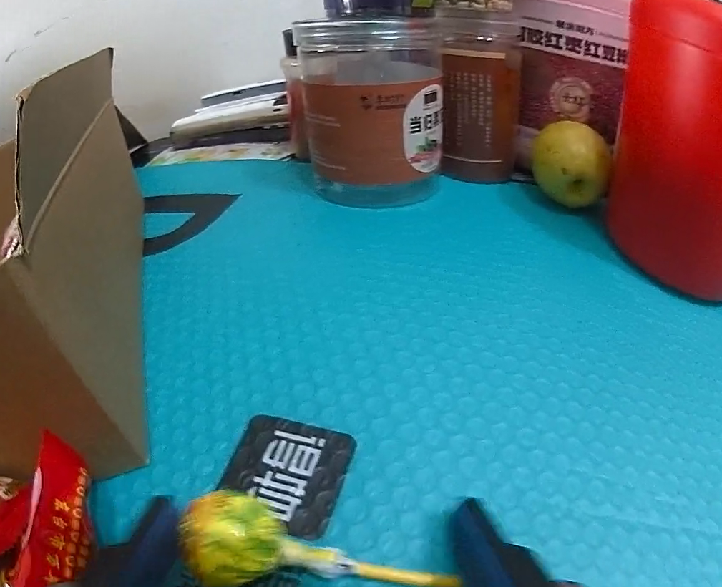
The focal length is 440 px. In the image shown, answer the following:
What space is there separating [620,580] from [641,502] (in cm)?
2.8

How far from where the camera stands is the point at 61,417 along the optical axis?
0.326ft

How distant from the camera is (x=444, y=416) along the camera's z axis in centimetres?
14.0

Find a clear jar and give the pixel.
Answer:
(375, 109)

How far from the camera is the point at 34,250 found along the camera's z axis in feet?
0.279

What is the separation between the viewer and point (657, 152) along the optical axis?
6.65 inches

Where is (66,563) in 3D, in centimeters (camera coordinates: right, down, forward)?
(-7.1, 6.2, 7.4)

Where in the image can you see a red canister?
(701, 145)

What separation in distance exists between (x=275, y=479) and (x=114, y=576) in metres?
0.064

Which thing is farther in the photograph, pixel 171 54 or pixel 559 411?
pixel 171 54

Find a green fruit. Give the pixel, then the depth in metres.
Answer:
(572, 163), 0.227 metres

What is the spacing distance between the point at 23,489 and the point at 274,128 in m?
0.340

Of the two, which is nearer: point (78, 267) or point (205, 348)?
point (78, 267)

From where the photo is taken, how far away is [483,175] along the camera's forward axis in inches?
10.86

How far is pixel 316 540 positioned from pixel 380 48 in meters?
0.211

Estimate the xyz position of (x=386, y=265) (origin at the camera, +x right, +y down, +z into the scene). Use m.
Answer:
(0.012, -0.013, 0.207)

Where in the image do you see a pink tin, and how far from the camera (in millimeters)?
[572,66], 231 millimeters

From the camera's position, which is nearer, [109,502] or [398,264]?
[109,502]

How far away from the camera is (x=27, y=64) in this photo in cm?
40.4

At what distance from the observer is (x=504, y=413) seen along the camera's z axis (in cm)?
14.0

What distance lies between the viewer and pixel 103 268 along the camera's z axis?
5.67 inches
